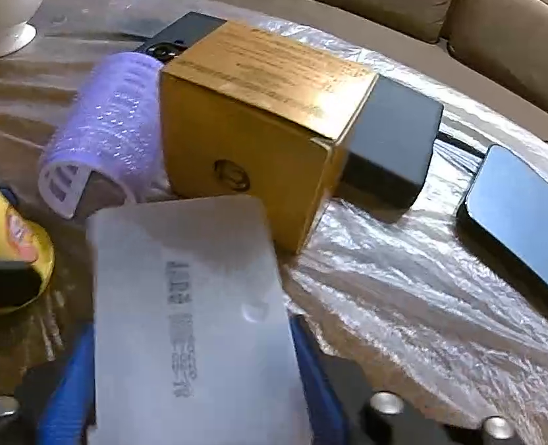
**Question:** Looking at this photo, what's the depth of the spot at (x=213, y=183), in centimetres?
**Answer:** 13.1 centimetres

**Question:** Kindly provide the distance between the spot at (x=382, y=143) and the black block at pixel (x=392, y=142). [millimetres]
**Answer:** 6 millimetres

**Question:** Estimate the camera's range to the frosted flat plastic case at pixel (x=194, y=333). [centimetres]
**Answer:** 9.3 centimetres

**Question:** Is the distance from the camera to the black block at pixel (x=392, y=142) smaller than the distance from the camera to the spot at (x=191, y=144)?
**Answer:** no

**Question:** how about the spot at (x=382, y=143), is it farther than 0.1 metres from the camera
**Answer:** yes

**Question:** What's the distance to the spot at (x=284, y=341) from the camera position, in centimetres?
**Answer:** 9.5 centimetres

